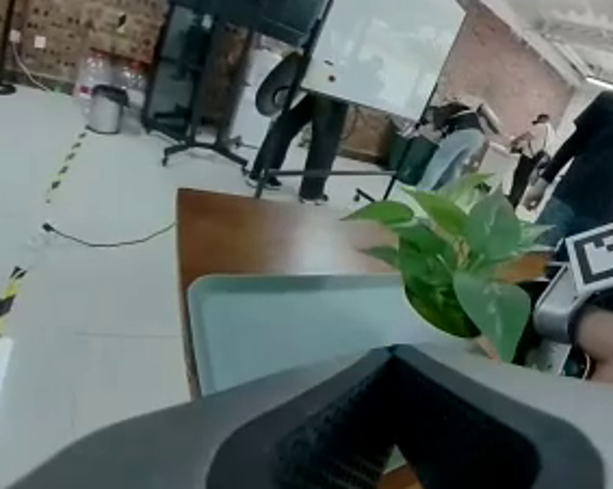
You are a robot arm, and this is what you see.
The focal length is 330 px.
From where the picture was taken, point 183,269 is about 1.3 ft away.
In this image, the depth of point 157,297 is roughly 4.4 ft.
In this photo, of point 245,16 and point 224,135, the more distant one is point 224,135.
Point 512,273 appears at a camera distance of 2.2 ft.
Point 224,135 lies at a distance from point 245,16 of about 3.0 ft.
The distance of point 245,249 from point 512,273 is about 2.0 ft.
